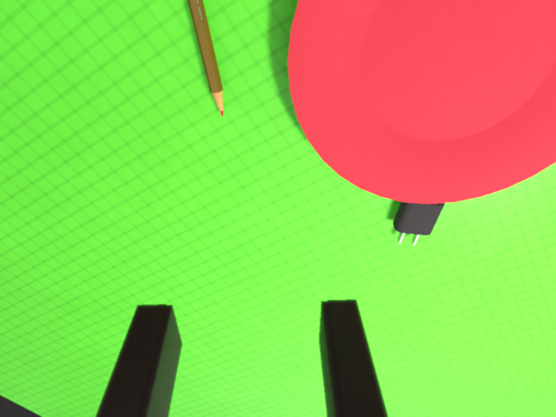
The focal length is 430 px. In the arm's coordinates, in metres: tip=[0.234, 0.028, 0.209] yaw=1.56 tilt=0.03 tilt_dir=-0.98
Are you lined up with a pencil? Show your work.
Pencil: pixel (207, 50)
Going straight down, the gripper lands at: (266, 81)
Gap right in the image ≈ -0.036 m
Gap up in the image ≈ 0.024 m
Image right, in the arm's axes = (cos(yaw), sin(yaw)) = (cos(1.56), sin(1.56)) = (0.011, 1.000)
Image up, in the arm's axes = (-sin(yaw), cos(yaw)) = (-1.000, 0.011)
Move = gap right · image right + gap up · image up = -0.036 · (0.011, 1.000) + 0.024 · (-1.000, 0.011) = (-0.024, -0.036) m
Target = tip + move = (0.234, 0.028) + (-0.024, -0.036) = (0.210, -0.008) m
Distance to move = √((-0.024)² + (-0.036)²) = 0.043 m
Lined up (within 0.02 m)? 0.043 ≥ 0.02, so no
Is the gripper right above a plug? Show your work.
Plug: pixel (416, 219)
Going straight down, the gripper lands at: (266, 81)
Gap right in the image ≈ 0.117 m
Gap up in the image ≈ -0.110 m
Image right, in the arm's axes = (cos(yaw), sin(yaw)) = (cos(1.56), sin(1.56)) = (0.011, 1.000)
Image up, in the arm's axes = (-sin(yaw), cos(yaw)) = (-1.000, 0.011)
Move = gap right · image right + gap up · image up = 0.117 · (0.011, 1.000) + (-0.110) · (-1.000, 0.011) = (0.111, 0.116) m
Target = tip + move = (0.234, 0.028) + (0.111, 0.116) = (0.345, 0.144) m
Distance to move = √(0.111² + 0.116²) = 0.161 m
Lined up (within 0.02 m)? 0.161 ≥ 0.02, so no
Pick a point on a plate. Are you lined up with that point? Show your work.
Plate: pixel (426, 93)
Going straight down, the gripper lands at: (266, 81)
Gap right in the image ≈ 0.108 m
Gap up in the image ≈ -0.008 m
Image right, in the arm's axes = (cos(yaw), sin(yaw)) = (cos(1.56), sin(1.56)) = (0.011, 1.000)
Image up, in the arm's axes = (-sin(yaw), cos(yaw)) = (-1.000, 0.011)
Move = gap right · image right + gap up · image up = 0.108 · (0.011, 1.000) + (-0.008) · (-1.000, 0.011) = (0.009, 0.108) m
Target = tip + move = (0.234, 0.028) + (0.009, 0.108) = (0.243, 0.136) m
Distance to move = √(0.009² + 0.108²) = 0.108 m
Lined up (within 0.02 m)? 0.108 ≥ 0.02, so no
